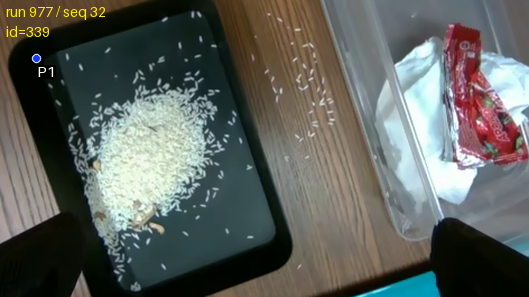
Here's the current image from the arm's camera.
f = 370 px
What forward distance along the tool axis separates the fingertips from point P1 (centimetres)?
24.9 cm
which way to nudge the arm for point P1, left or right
left
